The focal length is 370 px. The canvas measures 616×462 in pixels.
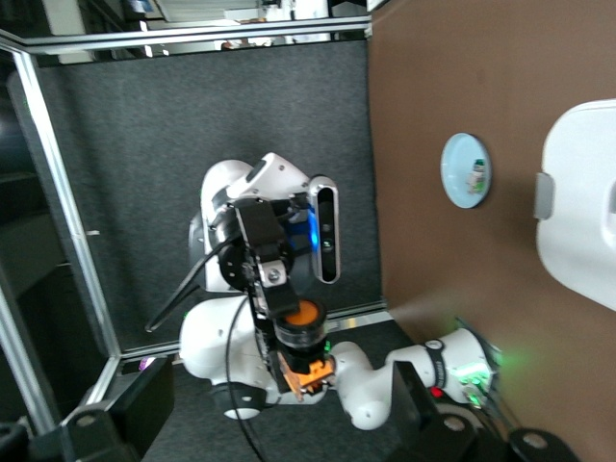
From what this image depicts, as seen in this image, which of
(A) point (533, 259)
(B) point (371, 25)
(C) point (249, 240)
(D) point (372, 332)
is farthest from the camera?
(D) point (372, 332)

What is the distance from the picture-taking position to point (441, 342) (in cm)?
101.3

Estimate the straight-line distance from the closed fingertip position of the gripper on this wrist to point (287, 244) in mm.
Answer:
125

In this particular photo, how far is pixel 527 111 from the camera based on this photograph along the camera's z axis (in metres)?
0.708

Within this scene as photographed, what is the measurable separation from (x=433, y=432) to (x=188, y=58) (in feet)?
4.959

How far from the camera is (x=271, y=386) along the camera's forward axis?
72.4 cm

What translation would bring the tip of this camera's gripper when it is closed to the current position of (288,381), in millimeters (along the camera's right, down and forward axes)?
(-6, 55, 123)

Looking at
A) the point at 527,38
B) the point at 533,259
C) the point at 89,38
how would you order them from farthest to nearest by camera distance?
the point at 89,38
the point at 533,259
the point at 527,38

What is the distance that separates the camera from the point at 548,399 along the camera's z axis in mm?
775

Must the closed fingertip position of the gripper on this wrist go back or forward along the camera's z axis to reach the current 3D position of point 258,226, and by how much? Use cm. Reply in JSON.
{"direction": "forward", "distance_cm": 11.1}

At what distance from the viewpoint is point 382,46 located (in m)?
1.294

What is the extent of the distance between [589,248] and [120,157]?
147.0cm

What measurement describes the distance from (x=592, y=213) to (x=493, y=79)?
46.5cm

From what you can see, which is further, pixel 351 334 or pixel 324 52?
pixel 351 334

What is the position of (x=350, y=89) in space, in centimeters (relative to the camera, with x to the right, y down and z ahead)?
(16.0, -57.1, 147.5)

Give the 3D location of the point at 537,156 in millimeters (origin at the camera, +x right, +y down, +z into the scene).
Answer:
(433, -146, 704)

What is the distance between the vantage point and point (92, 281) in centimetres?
140.9

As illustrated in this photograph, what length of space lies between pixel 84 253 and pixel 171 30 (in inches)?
33.73

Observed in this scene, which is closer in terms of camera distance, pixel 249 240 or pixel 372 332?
pixel 249 240

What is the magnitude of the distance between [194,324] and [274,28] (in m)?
1.116

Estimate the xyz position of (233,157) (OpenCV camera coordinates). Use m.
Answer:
(-0.308, -0.302, 1.491)

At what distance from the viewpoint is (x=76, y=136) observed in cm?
136.5

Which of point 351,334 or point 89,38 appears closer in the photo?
point 89,38

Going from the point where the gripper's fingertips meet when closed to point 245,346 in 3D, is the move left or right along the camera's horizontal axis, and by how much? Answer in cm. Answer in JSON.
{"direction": "left", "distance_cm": 10.7}

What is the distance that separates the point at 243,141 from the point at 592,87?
1.153 metres

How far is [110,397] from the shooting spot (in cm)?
133.3

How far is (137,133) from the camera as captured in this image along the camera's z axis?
140.2 centimetres
